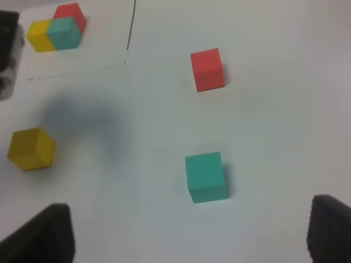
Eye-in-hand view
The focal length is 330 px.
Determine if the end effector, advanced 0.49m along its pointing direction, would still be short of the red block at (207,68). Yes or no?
No

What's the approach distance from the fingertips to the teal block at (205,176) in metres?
0.206

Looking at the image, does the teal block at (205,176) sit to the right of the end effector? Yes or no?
Yes

